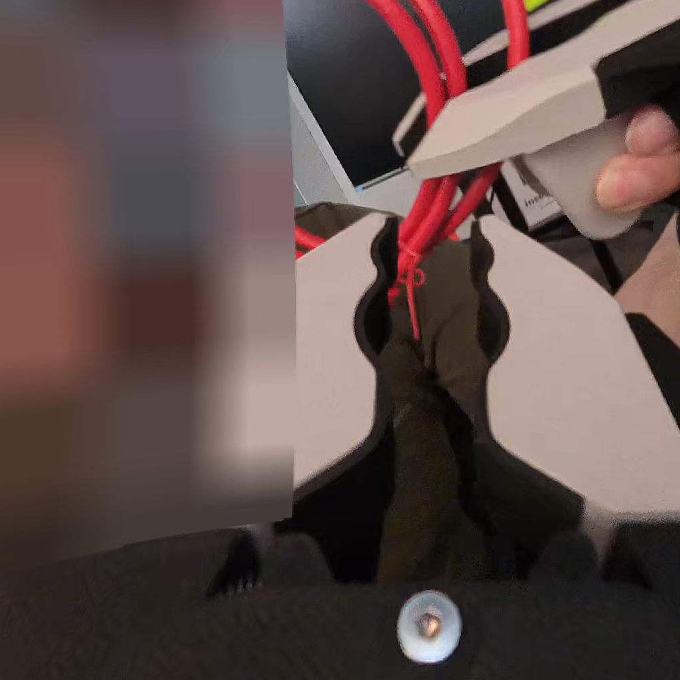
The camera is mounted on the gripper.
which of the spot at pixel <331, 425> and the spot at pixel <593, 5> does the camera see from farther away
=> spot at pixel <593, 5>
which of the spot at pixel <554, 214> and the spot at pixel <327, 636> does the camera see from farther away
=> spot at pixel <554, 214>
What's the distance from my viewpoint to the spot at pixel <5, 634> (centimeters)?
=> 6.6
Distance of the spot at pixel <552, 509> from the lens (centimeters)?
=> 6.8
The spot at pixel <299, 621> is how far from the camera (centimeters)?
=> 5.7
